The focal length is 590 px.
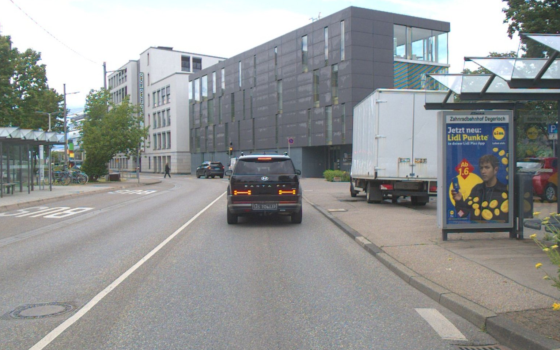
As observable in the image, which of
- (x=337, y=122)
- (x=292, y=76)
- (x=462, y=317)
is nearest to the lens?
(x=462, y=317)

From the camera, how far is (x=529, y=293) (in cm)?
640

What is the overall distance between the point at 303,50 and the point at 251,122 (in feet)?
41.9

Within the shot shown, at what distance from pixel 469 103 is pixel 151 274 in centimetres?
617

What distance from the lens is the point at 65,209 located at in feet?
68.9

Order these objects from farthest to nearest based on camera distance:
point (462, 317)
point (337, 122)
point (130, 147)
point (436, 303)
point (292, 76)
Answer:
1. point (292, 76)
2. point (337, 122)
3. point (130, 147)
4. point (436, 303)
5. point (462, 317)

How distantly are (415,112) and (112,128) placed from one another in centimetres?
3000

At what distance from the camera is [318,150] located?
55.5 metres

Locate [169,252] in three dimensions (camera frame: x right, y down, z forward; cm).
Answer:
(-193, 128, 1022)

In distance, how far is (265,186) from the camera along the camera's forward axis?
44.6ft

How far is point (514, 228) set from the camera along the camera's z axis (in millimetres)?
10176

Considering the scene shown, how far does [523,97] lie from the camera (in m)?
9.09

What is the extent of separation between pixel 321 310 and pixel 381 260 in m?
3.20

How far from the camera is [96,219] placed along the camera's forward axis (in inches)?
687

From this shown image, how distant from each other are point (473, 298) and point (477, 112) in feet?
16.2

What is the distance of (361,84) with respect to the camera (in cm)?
4747

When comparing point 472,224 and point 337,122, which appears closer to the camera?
point 472,224

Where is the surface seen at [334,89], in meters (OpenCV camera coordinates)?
(4.56, -6.90, 49.83)

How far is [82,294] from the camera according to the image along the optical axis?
7.03 m

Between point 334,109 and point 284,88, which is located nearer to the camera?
point 334,109

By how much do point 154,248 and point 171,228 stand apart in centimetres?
319

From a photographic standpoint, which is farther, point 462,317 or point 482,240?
point 482,240

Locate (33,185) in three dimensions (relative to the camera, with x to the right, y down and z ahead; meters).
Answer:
(-12.66, 0.50, 29.96)
